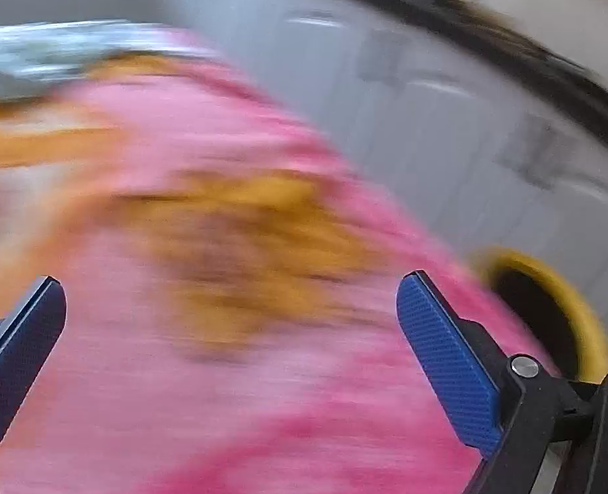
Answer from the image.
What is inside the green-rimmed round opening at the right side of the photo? The rim is yellow, and its inside looks dark.
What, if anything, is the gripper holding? The gripper isn't holding anything.
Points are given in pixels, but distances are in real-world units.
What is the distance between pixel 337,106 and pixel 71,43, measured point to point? 72.7 cm
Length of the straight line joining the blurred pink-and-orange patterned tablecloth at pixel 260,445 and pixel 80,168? 26.1 cm
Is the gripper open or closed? The gripper is open.
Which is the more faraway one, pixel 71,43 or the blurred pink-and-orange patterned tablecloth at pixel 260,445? pixel 71,43
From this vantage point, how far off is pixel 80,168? 30.4 cm
